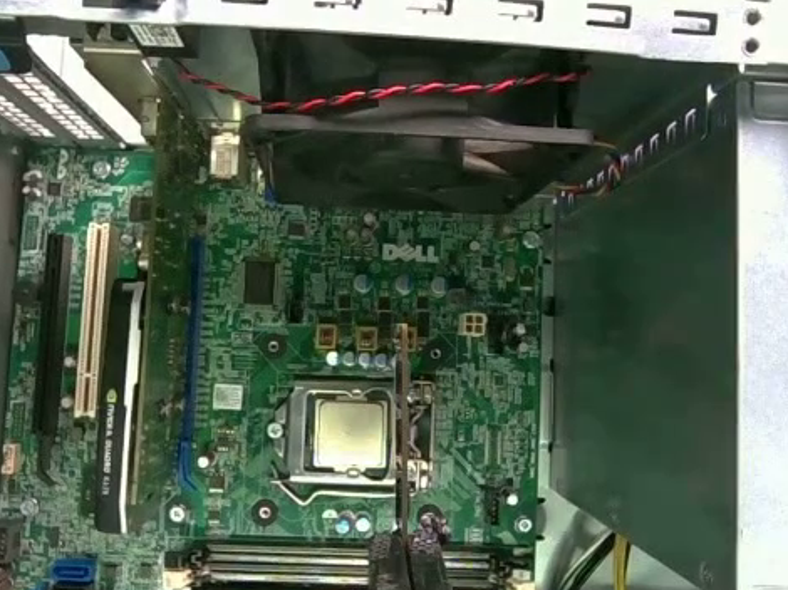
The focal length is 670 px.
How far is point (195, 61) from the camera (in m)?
0.181
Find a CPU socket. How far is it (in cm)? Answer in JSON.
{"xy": [337, 423], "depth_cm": 30.0}
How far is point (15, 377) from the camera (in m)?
0.300
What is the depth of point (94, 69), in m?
0.213
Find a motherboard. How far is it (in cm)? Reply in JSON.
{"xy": [210, 332], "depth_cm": 30.7}
